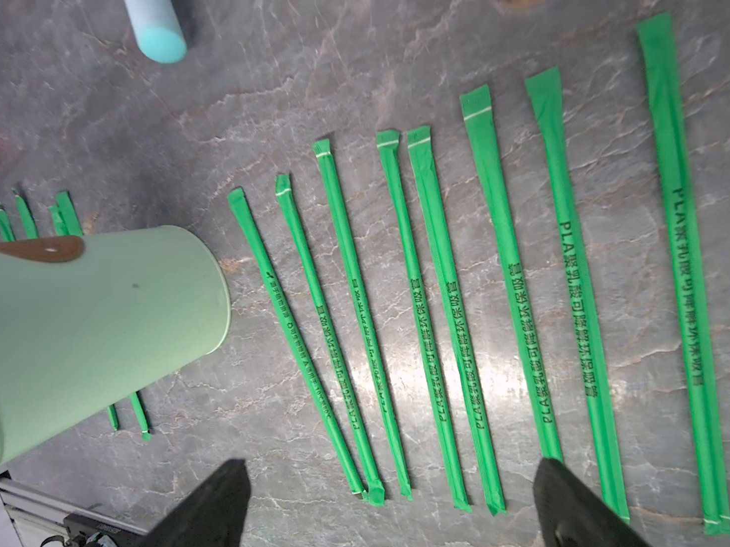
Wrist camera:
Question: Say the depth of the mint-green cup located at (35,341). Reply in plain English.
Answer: From where the picture was taken, the mint-green cup located at (35,341) is about 16.1 cm away.

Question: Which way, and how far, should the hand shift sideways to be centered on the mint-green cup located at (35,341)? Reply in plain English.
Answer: Measured left/right from the fingertips, the mint-green cup located at (35,341) sits 17.1 cm to the left.

